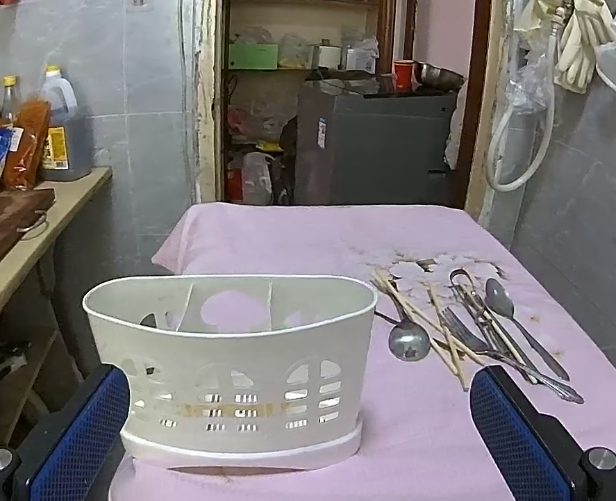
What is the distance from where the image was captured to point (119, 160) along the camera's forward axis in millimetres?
904

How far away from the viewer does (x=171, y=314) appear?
284 millimetres

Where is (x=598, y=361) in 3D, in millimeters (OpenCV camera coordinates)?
(330, 126, 392)

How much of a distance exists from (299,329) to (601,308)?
84.6cm

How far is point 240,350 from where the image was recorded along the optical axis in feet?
0.76

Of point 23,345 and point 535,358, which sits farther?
point 23,345

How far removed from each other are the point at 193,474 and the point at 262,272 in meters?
0.30

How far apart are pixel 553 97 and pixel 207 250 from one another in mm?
815

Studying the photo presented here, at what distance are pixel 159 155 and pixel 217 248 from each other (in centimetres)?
45.1

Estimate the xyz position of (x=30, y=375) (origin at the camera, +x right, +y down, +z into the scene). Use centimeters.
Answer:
(-61.6, 28.0, 78.0)

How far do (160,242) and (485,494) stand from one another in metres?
0.93

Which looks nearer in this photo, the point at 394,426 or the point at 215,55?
the point at 394,426

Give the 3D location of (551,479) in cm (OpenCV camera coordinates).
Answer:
(4.7, 4.3, 6.3)

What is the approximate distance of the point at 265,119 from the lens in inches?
82.70

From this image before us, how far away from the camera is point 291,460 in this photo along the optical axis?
10.86 inches

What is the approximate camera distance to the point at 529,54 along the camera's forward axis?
0.81 metres

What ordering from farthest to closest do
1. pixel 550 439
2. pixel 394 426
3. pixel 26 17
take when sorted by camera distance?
pixel 26 17, pixel 394 426, pixel 550 439

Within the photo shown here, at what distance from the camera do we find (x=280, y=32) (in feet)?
6.62

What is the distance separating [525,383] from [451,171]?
1.20 m

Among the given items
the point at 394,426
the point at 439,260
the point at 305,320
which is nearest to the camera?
the point at 305,320

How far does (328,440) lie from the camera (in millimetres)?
283

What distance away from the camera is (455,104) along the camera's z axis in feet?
4.45

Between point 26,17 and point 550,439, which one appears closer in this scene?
point 550,439
